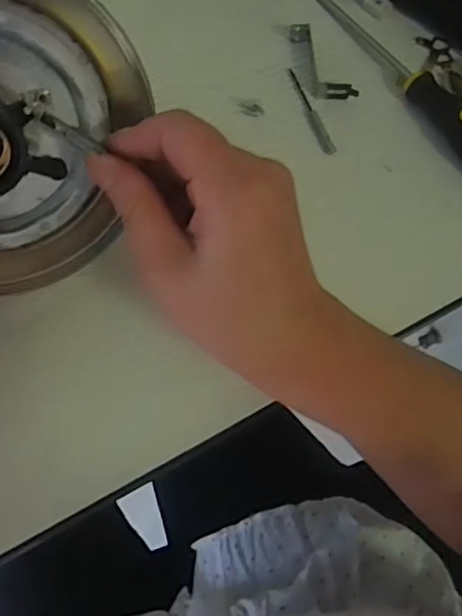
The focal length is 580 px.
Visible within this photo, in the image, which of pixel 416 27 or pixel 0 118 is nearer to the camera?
pixel 0 118

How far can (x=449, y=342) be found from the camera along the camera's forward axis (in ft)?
2.371

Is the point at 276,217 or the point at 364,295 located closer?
the point at 276,217

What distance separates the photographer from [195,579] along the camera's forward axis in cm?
51.5

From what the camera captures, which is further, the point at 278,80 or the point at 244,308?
the point at 278,80

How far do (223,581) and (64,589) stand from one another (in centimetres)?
16.4

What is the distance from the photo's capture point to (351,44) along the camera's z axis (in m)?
0.396

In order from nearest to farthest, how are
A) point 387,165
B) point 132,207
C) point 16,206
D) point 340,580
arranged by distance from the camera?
point 132,207 → point 16,206 → point 387,165 → point 340,580

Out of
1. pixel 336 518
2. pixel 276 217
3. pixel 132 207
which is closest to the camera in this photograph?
pixel 276 217

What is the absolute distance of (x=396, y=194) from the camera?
1.204ft

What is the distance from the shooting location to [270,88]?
1.265ft

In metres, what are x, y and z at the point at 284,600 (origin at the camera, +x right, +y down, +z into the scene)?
(0.038, 0.202, 0.440)

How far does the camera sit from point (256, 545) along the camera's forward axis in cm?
50.6

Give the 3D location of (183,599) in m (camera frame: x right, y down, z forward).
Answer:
(-0.039, 0.239, 0.526)

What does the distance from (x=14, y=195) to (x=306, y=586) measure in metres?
0.339

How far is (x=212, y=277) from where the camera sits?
209 millimetres

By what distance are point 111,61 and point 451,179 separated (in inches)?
9.15

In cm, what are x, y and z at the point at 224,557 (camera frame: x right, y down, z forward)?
(-0.5, 20.2, 51.4)

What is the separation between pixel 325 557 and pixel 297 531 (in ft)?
0.147

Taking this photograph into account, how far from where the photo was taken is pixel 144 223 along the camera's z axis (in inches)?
8.62

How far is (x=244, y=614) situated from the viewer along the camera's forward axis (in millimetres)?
450

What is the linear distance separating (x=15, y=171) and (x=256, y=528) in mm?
383

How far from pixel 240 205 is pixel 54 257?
0.386 ft
